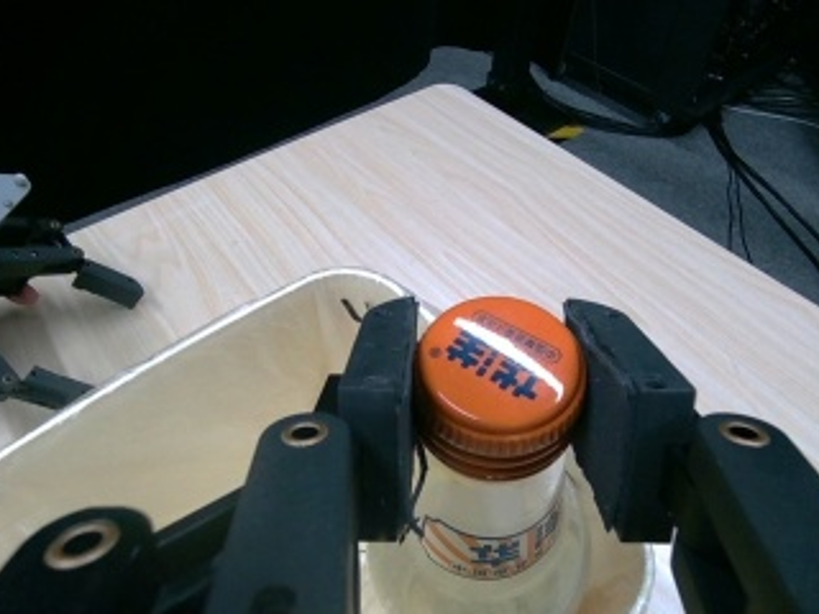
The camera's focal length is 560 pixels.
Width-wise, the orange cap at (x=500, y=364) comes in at 2.5 centimetres.
